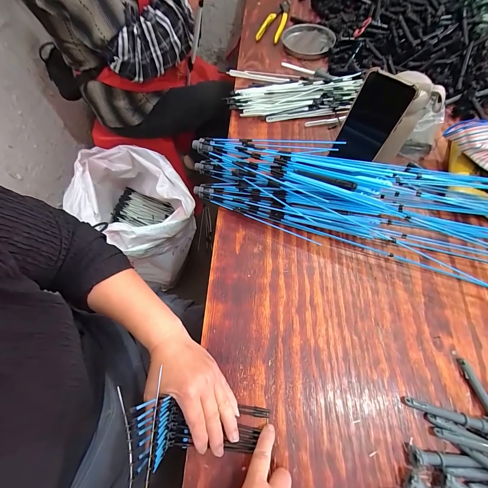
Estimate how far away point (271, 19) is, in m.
0.692
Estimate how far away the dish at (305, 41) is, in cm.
66.9
